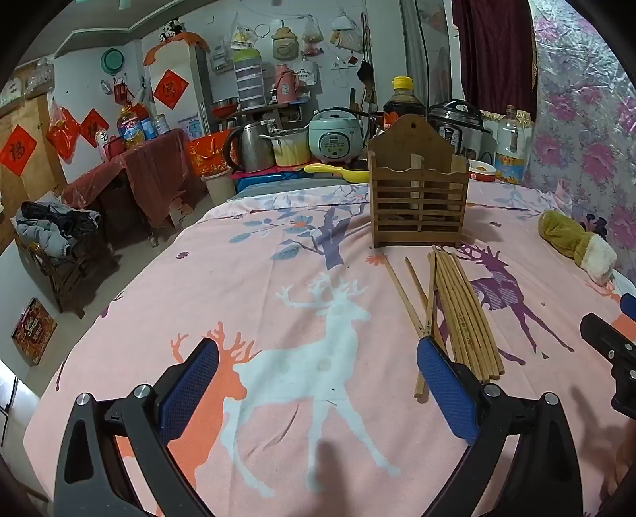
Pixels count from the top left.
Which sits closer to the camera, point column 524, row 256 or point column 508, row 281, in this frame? Point column 508, row 281.
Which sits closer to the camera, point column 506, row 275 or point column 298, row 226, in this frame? Point column 506, row 275.
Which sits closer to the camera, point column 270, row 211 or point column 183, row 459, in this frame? Point column 183, row 459.
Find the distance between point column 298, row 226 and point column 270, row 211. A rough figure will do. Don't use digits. Thirteen centimetres.
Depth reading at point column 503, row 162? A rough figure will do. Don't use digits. Fifty-six centimetres.
